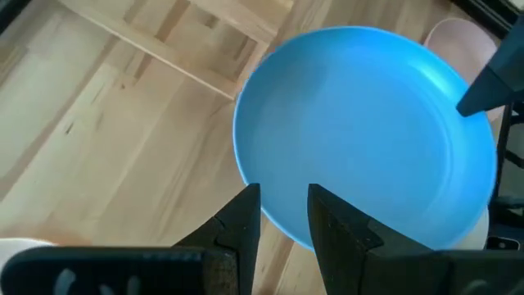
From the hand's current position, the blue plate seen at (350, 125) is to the right.
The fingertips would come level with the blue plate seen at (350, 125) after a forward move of 134 mm.
